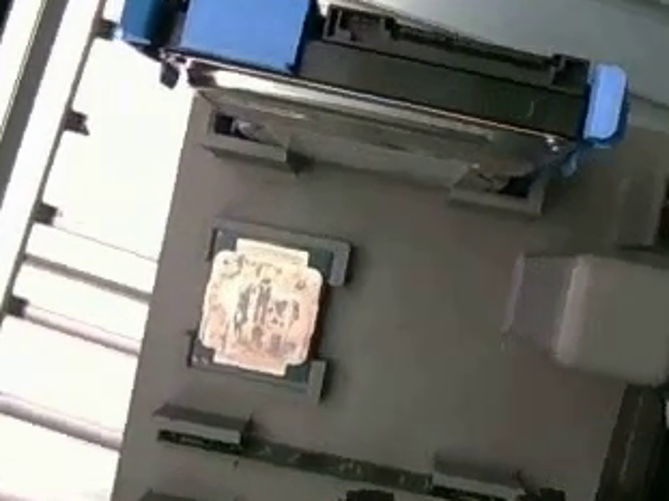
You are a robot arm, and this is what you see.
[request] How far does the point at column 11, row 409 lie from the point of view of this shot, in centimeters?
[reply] 36.3 cm.
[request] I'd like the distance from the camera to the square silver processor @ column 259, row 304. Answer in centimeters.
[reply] 33.0 cm.
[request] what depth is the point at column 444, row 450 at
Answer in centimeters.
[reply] 34.0 cm.
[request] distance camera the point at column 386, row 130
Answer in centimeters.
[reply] 20.9 cm.
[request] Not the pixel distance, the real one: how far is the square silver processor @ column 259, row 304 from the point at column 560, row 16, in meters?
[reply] 0.170 m.
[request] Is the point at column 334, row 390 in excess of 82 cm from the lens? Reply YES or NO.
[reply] NO.
